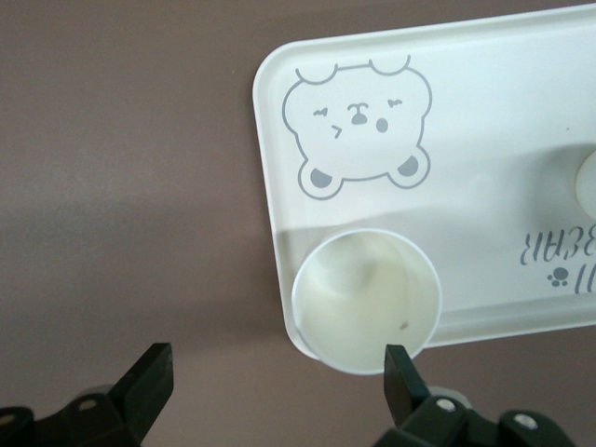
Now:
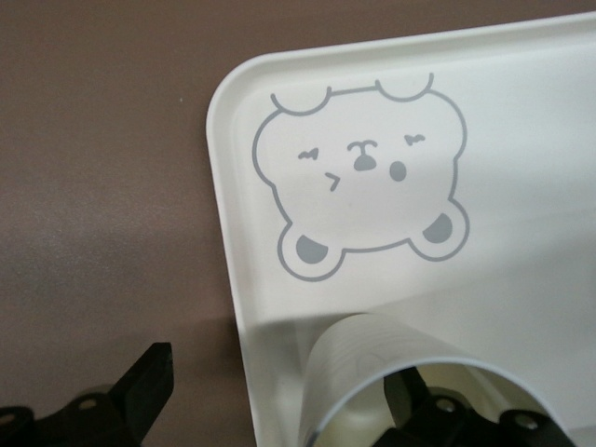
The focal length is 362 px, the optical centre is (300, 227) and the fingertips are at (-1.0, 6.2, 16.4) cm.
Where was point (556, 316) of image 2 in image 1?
[486, 230]
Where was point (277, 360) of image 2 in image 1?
[297, 253]
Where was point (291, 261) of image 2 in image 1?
[306, 185]
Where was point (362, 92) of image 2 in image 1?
[359, 68]
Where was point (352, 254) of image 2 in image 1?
[348, 182]
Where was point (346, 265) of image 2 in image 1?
[344, 190]
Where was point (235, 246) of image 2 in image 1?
[270, 175]
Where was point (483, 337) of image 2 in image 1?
[435, 242]
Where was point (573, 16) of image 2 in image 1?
[512, 15]
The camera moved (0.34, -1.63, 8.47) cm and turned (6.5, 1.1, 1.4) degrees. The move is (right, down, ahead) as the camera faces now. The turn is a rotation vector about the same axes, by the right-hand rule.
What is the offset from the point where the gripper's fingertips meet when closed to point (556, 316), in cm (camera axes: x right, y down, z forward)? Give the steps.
Match in image 1: (486, 230)
Lens distortion: small
Corrected for the turn = (486, 230) rotated by (-6.5, -1.1, -1.4) degrees = (479, 267)
Parallax in x = 479 - 556 = -77 px
Pixels from centre = 479 - 300 = 179 px
Depth = (focal length * move right - pixels from centre * move ahead) / parallax = (362 * 0.34 - 179 * 8.47) / (-77) = (123.08 - 1516.13) / (-77) = -1393.05 / (-77) = 18.1 cm
Right of the camera = (x - centre x) * depth / focal length = (556 - 300) * 18.1 / 362 = 12.8 cm
Down from the camera = (y - centre y) * depth / focal length = (316 - 227) * 18.1 / 362 = 4.5 cm
Offset = (right, down, depth) - fingertips = (12.8, 4.5, 18.1) - (-1.0, 6.2, 16.4) = (13.8, -1.7, 1.7) cm
Between the fingers? no
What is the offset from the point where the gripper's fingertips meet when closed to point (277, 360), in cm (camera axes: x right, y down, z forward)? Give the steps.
Match in image 1: (297, 253)
Lens distortion: small
Corrected for the turn = (297, 253) rotated by (-6.5, -1.1, -1.4) degrees = (291, 295)
Parallax in y = 295 - 360 = -65 px
Pixels from centre = 295 - 227 = 68 px
Depth = (focal length * move down - pixels from centre * move ahead) / parallax = (362 * (-1.63) - 68 * 8.47) / (-65) = (-590.06 - 575.96) / (-65) = -1166.02 / (-65) = 17.9 cm
Right of the camera = (x - centre x) * depth / focal length = (277 - 300) * 17.9 / 362 = -1.1 cm
Down from the camera = (y - centre y) * depth / focal length = (360 - 227) * 17.9 / 362 = 6.6 cm
Offset = (right, down, depth) - fingertips = (-1.1, 6.6, 17.9) - (-1.0, 6.2, 16.4) = (-0.1, 0.4, 1.5) cm
Between the fingers? no
